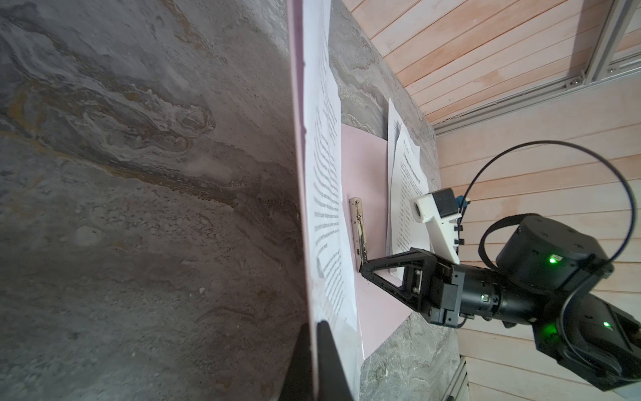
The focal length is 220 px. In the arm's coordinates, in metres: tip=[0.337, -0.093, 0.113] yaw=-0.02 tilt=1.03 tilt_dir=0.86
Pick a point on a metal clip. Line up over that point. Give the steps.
Metal clip: at (359, 229)
Spot straight below the gripper: (207, 309)
Offset right in the image ≈ 0.204 m
Offset up in the image ≈ 0.077 m
Image right, in the arm's axes = (cos(yaw), sin(yaw)) = (cos(-0.02), sin(-0.02)) = (1.000, -0.020)
Image up, in the arm's axes = (-sin(yaw), cos(yaw)) = (0.020, 1.000)
Move = offset right × image right + offset up × image up = 0.204 × (1.000, -0.020) + 0.077 × (0.020, 1.000) = (0.206, 0.073) m
Target = tip + move = (0.337, -0.093) + (0.206, 0.073) = (0.543, -0.020) m
Distance to move = √(0.206² + 0.073²) = 0.219 m
Lined up before the move (within 0.02 m)? 0.219 ≥ 0.02, so no
